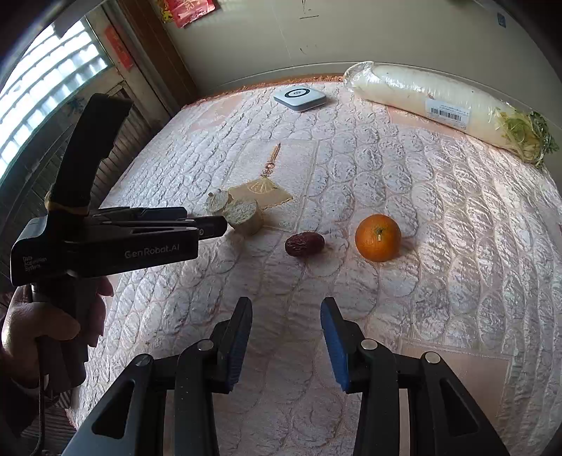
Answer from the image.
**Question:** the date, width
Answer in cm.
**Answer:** 1.8 cm

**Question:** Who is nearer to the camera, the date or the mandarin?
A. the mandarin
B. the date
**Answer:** A

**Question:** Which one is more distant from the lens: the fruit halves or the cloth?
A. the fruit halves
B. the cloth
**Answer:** A

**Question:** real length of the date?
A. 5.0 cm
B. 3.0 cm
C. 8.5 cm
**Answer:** B

